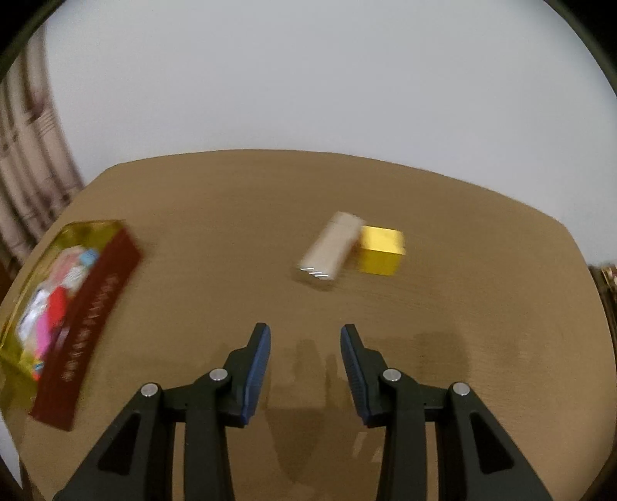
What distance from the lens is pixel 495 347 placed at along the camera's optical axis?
0.479ft

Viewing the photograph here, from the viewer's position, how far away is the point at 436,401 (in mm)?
65

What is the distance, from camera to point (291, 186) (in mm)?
292

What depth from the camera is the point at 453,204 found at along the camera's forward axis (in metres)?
0.268

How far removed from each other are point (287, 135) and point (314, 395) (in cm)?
35.0

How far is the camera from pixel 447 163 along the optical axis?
0.289 meters

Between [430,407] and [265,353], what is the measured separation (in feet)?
0.234

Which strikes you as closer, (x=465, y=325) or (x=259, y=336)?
(x=259, y=336)

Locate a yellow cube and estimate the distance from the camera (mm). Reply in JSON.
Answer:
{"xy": [379, 251], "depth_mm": 183}

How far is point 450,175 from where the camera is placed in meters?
0.301

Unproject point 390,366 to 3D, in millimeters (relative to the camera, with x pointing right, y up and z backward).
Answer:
(60, -71, -149)

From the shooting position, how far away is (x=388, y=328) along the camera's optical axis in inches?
6.63

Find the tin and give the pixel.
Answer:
[93, 305]

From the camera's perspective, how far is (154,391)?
61 millimetres

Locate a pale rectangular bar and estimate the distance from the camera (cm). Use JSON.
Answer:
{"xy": [331, 247], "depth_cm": 20.0}

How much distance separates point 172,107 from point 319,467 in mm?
533

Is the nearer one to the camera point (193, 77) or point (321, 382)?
point (321, 382)

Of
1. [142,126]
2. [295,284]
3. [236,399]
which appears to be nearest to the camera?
[236,399]

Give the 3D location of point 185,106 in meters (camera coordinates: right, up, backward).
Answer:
(-0.216, 0.286, -0.310)

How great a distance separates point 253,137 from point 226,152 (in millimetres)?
67
